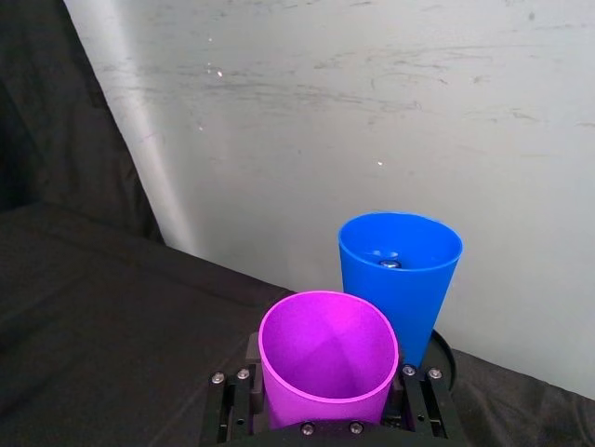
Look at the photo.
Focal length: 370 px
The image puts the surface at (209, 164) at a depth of 83.7 cm.
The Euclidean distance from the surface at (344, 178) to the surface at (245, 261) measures 41.8 cm.
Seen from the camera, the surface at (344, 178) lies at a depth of 66.4 cm.
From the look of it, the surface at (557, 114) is 45.2 cm from the camera.
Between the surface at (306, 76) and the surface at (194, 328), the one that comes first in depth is the surface at (194, 328).
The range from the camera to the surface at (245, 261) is 96.9 cm.
